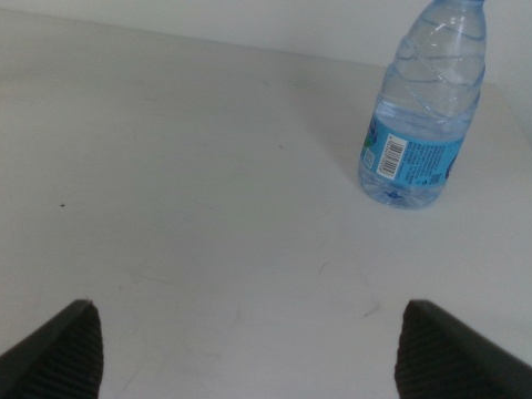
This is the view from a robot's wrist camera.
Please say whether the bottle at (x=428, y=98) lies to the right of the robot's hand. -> Yes.
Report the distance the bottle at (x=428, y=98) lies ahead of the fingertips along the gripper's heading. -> 23 centimeters.
